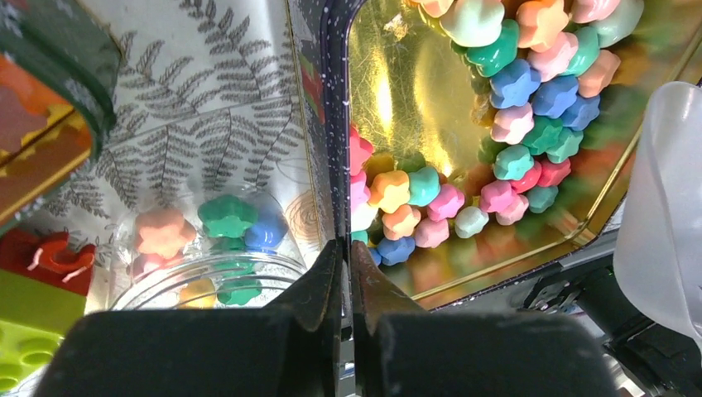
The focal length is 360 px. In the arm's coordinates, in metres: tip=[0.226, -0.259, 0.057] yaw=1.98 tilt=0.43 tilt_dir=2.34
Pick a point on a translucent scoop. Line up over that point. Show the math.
Translucent scoop: at (659, 241)
Spot straight below the gripper: (316, 190)
Gap right in the picture ≈ 0.116 m
Gap up in the picture ≈ 0.006 m, ignoring height (the point only appears below the landing spot because of the viewpoint)
Picture right, in the arm's axes = (cos(yaw), sin(yaw)) = (cos(1.98), sin(1.98)) = (-0.398, 0.917)
Picture up, in the arm's axes = (-sin(yaw), cos(yaw)) = (-0.917, -0.398)
Move = gap right × picture right + gap up × picture up = 0.116 × (-0.398, 0.917) + 0.006 × (-0.917, -0.398) = (-0.052, 0.104) m
Target = tip + move = (0.226, -0.259) + (-0.052, 0.104) = (0.174, -0.155) m
Length of the move = √((-0.052)² + 0.104²) = 0.116 m
Lined up before moving (within 0.02 m)? 0.116 ≥ 0.02, so no
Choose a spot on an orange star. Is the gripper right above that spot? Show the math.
Orange star: at (542, 16)
Spot straight below the gripper: (316, 190)
Gap right in the picture ≈ 0.096 m
Gap up in the picture ≈ 0.075 m
Picture right, in the arm's axes = (cos(yaw), sin(yaw)) = (cos(1.98), sin(1.98)) = (-0.398, 0.917)
Picture up, in the arm's axes = (-sin(yaw), cos(yaw)) = (-0.917, -0.398)
Move = gap right × picture right + gap up × picture up = 0.096 × (-0.398, 0.917) + 0.075 × (-0.917, -0.398) = (-0.107, 0.058) m
Target = tip + move = (0.226, -0.259) + (-0.107, 0.058) = (0.119, -0.201) m
Length of the move = √((-0.107)² + 0.058²) = 0.122 m
Lined up (within 0.02 m)? 0.122 ≥ 0.02, so no
